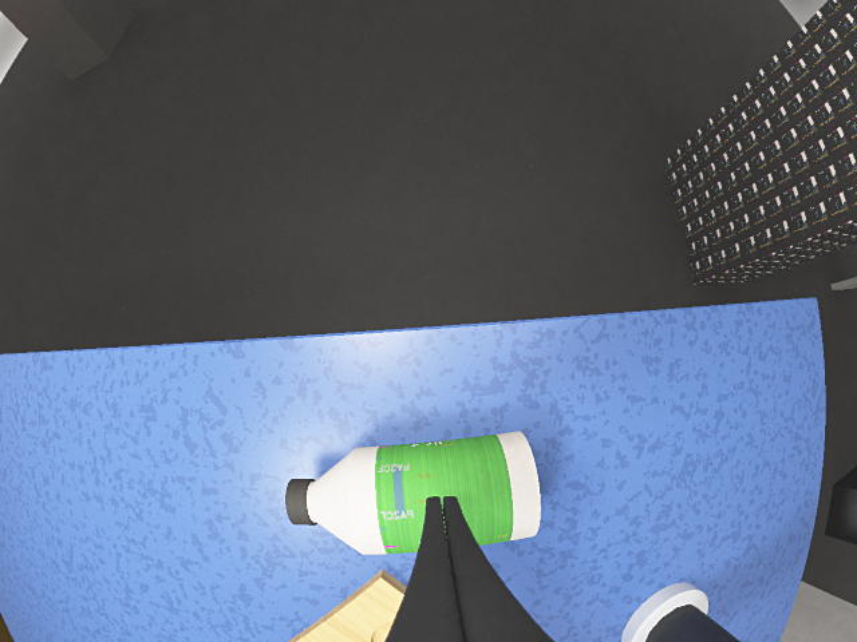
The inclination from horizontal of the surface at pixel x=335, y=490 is 48 degrees.
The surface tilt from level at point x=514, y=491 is 14 degrees.
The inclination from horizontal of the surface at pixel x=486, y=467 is 41 degrees.
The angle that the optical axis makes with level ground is 82 degrees.
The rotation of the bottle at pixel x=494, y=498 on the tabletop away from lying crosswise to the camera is 6 degrees.
